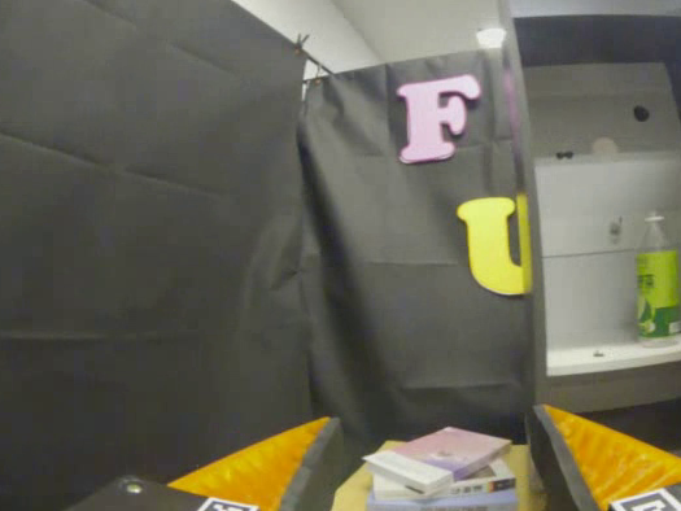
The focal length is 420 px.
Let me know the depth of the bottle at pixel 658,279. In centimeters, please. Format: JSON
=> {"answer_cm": 45.9}
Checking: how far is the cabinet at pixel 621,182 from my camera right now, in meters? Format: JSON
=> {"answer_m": 0.694}
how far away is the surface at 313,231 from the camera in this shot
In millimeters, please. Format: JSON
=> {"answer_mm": 1373}
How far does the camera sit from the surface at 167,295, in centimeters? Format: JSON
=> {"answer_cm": 95.1}
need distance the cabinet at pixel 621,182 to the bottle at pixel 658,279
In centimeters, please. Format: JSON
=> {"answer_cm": 34.5}
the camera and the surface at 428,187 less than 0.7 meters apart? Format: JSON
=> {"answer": false}
